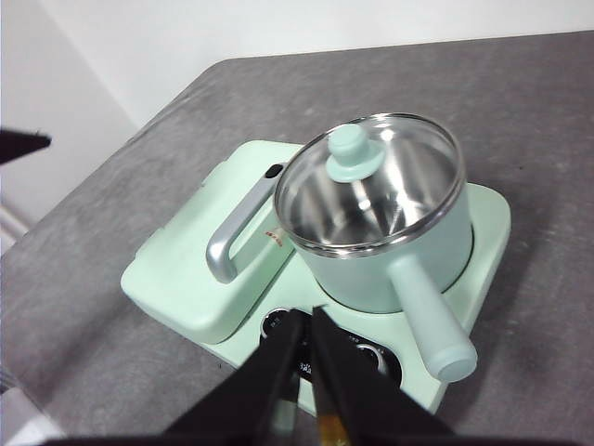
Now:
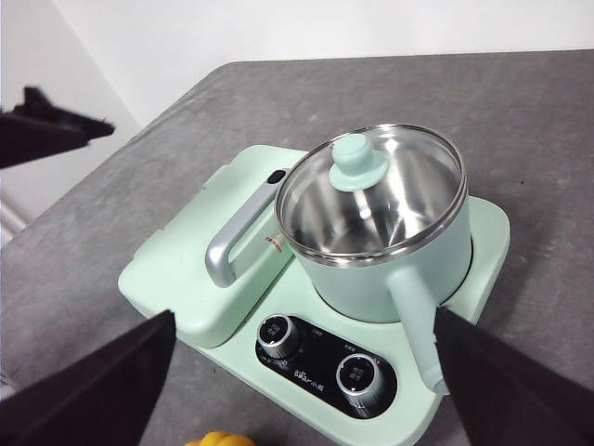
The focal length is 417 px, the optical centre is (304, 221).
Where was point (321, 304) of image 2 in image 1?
[323, 296]
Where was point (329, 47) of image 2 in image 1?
[323, 40]
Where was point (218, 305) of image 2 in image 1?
[221, 301]
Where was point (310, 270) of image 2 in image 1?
[311, 263]
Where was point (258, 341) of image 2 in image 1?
[262, 335]
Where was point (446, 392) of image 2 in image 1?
[452, 380]
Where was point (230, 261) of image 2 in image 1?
[231, 257]
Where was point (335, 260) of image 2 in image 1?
[336, 252]
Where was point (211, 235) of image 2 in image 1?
[211, 232]
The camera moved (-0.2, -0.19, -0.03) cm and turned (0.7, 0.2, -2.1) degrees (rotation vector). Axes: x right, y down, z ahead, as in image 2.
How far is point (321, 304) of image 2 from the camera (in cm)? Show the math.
In image 1: (323, 296)
Lens distortion: small
Without the rotation = (323, 296) rotated by (-0.7, -0.2, 2.1) degrees = (319, 302)
Shift in x = 319 − 321 = -2 px, too small to triangulate
Estimated depth ≈ 39.1 cm
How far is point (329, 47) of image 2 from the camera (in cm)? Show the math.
In image 1: (323, 40)
Lens distortion: small
Without the rotation = (323, 40) rotated by (-0.7, -0.2, 2.1) degrees = (328, 47)
Shift in x = 328 − 329 = -1 px, too small to triangulate
Estimated depth ≈ 86.9 cm
